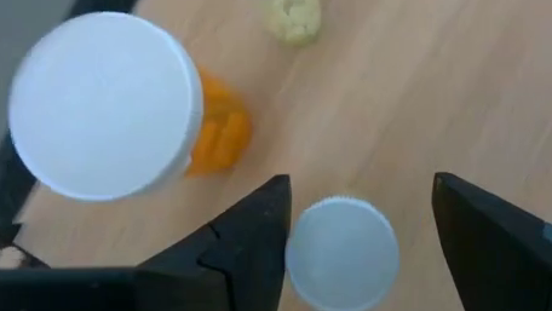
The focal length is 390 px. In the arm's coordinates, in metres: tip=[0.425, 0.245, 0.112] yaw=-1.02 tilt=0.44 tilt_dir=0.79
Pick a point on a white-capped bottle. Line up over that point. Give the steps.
White-capped bottle: at (341, 254)
Going straight down, the gripper lands at: (362, 191)
Error right in the image ≈ -0.005 m
Error up in the image ≈ -0.013 m
Image right, in the arm's axes = (cos(yaw), sin(yaw)) = (cos(-1.02), sin(-1.02)) = (0.523, -0.852)
Image up, in the arm's axes = (-sin(yaw), cos(yaw)) = (0.852, 0.523)
Move = error right · image right + error up · image up = -0.005 · (0.523, -0.852) + (-0.013) · (0.852, 0.523) = (-0.014, -0.003) m
New position = tip + move = (0.425, 0.245) + (-0.014, -0.003) = (0.411, 0.242) m
Length of the move = √((-0.014)² + (-0.003)²) = 0.014 m
Lined up before moving (within 0.02 m)? 0.014 < 0.02, so yes
